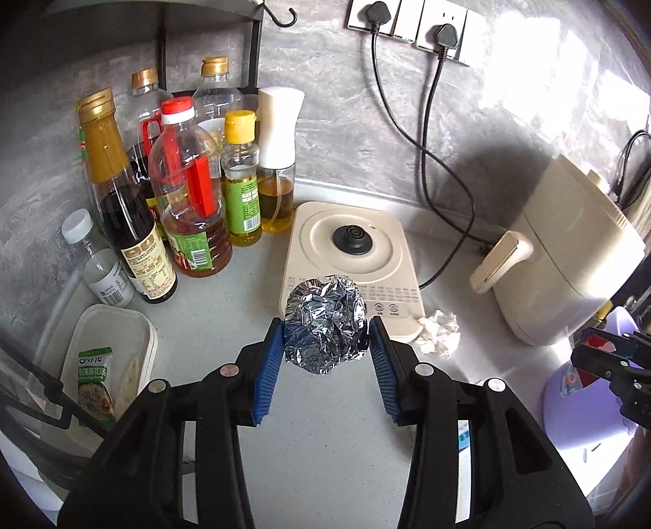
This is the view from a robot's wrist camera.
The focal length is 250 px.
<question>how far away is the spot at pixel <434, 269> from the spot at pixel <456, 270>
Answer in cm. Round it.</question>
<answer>roughly 4 cm</answer>
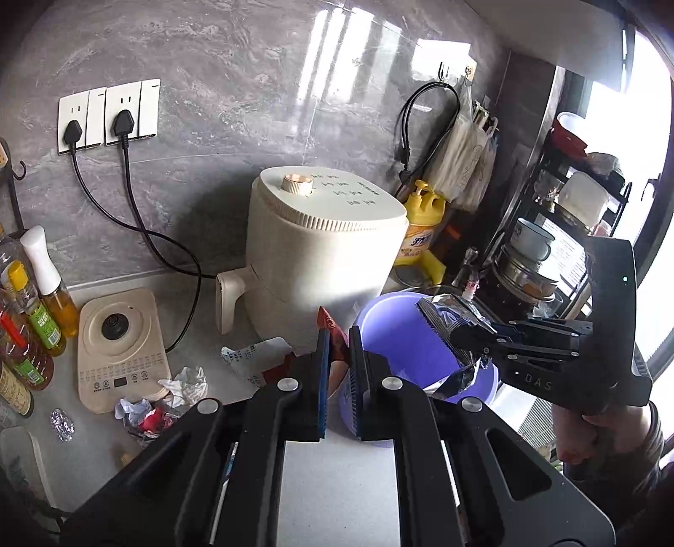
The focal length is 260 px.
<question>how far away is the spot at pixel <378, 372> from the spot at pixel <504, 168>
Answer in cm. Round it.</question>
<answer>roughly 78 cm</answer>
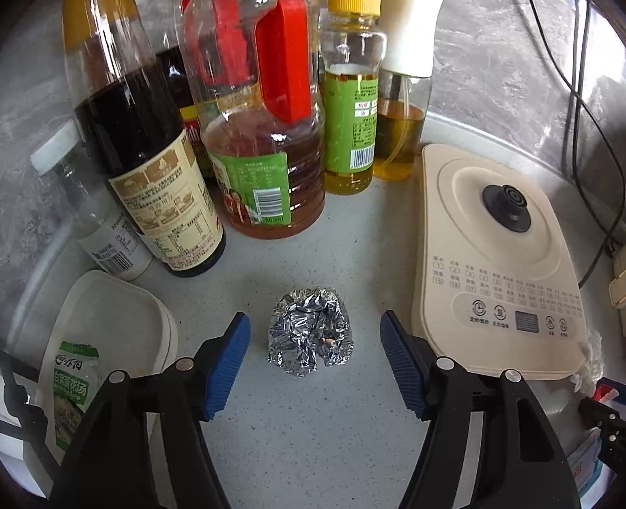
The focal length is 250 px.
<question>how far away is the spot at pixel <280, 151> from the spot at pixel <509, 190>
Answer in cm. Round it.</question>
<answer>roughly 19 cm</answer>
